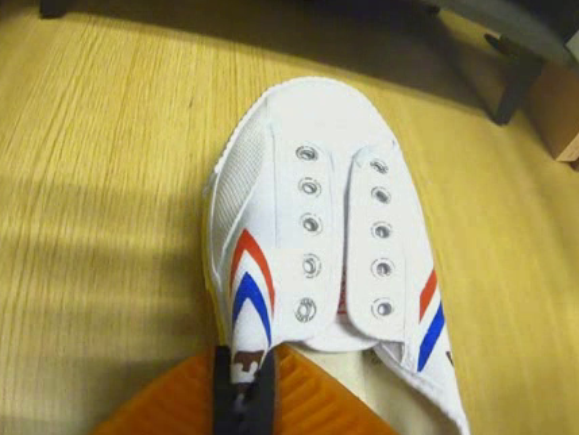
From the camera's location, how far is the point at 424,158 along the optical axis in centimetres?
32.3

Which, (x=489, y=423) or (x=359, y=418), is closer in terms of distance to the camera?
(x=359, y=418)

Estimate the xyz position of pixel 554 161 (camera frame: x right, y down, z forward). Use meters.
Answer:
(0.317, -0.062, 0.442)

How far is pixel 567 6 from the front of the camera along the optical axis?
0.346m

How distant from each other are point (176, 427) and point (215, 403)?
0.015 metres

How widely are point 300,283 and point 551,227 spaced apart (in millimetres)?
328

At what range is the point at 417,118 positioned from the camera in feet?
1.147

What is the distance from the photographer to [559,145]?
444 millimetres

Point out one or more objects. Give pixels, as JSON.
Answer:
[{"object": "white canvas sneaker", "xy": [320, 233]}]

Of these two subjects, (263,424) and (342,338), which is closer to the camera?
(263,424)

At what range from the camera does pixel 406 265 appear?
0.154m

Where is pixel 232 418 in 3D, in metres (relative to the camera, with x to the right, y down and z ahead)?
(-0.013, 0.060, 0.102)

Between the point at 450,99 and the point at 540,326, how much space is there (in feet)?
0.830

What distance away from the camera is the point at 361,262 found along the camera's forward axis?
149 mm

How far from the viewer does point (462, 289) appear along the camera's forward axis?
265 millimetres

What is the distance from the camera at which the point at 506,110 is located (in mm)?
409

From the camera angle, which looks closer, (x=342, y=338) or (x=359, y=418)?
(x=359, y=418)

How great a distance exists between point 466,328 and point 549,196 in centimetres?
23.1
